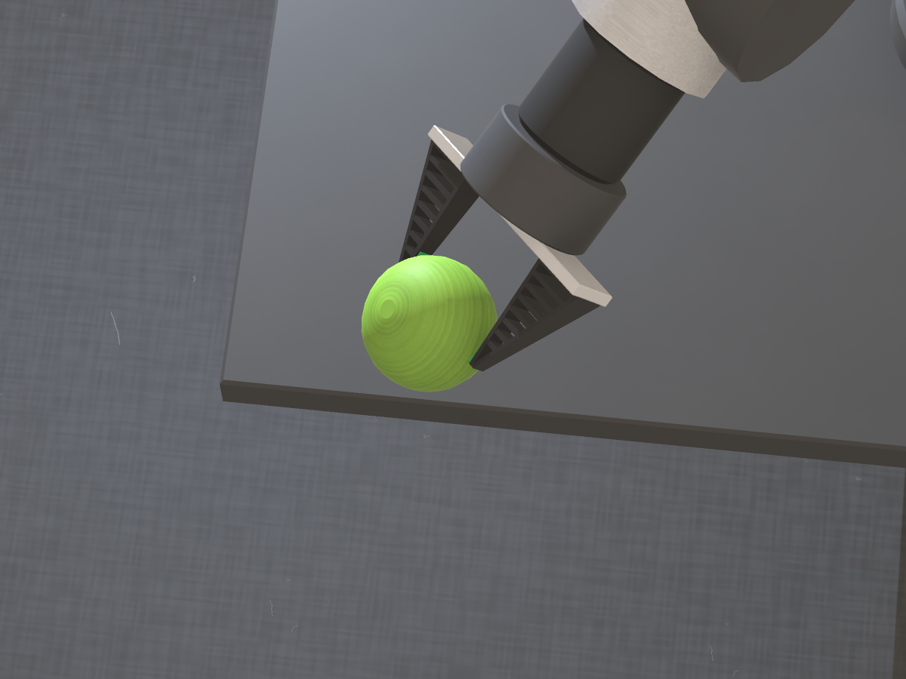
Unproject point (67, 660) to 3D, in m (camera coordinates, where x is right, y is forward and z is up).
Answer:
(-0.316, 2.792, -0.263)

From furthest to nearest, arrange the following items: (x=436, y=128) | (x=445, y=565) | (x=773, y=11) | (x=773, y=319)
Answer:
1. (x=445, y=565)
2. (x=773, y=319)
3. (x=436, y=128)
4. (x=773, y=11)

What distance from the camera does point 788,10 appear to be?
148.5 cm

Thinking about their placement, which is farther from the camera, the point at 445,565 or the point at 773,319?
the point at 445,565

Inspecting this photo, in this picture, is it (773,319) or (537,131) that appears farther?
(773,319)

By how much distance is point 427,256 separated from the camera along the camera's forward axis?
5.151ft

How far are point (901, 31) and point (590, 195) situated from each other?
17.17 inches

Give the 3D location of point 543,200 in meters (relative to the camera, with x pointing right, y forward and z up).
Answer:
(0.040, 1.524, 0.062)

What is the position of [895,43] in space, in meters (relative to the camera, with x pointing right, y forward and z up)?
(0.250, 1.926, 0.168)

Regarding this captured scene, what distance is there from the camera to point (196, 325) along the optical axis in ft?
9.525

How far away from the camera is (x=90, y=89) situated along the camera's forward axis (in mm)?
2990

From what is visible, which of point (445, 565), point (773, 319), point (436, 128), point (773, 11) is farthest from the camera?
point (445, 565)

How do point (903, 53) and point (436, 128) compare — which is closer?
point (436, 128)

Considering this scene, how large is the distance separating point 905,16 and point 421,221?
426mm

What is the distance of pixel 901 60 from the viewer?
6.315 ft

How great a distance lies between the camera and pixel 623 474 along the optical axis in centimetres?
284.7

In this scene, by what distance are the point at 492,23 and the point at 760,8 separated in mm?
493

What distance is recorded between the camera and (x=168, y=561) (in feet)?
9.262

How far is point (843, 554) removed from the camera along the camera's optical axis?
2819 millimetres

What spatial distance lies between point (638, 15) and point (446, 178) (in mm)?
141

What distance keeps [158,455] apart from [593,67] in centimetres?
139.6

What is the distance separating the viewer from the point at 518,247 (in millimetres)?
1890

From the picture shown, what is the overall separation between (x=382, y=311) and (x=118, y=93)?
4.818 ft
